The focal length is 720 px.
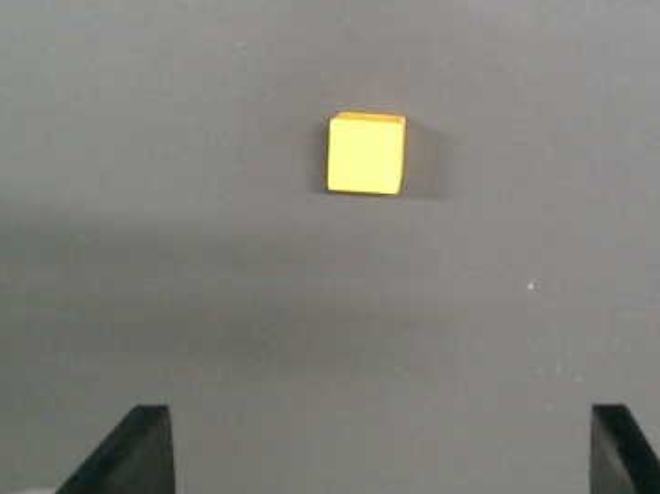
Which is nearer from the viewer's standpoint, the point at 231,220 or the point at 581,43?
the point at 581,43

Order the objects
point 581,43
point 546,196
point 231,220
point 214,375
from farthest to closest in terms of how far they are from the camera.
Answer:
point 214,375 > point 231,220 > point 546,196 > point 581,43

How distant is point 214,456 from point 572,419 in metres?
0.293

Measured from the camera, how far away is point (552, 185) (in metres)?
0.522

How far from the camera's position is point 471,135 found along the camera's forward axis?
520 mm

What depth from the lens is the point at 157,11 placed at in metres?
0.526

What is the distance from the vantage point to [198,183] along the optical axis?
0.557m

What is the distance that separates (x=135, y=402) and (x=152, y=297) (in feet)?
0.300

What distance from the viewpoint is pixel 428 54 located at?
1.669 feet

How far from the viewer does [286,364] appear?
1.928 ft

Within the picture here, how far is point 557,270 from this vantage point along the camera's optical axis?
53.9 cm

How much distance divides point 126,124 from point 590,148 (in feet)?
1.147

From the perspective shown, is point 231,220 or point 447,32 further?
point 231,220

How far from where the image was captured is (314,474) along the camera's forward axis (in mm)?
611

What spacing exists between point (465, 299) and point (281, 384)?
163 mm

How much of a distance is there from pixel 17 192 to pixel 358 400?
1.021ft

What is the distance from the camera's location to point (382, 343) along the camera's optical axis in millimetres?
573

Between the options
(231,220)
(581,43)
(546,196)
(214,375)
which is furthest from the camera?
(214,375)

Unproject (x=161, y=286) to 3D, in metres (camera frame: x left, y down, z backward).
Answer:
(0.130, 0.030, -0.583)

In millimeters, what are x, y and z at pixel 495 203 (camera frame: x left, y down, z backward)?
(-125, -33, -532)

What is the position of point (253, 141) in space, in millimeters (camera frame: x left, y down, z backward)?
(56, -80, -542)

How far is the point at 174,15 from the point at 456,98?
216mm

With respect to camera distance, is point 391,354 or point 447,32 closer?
point 447,32
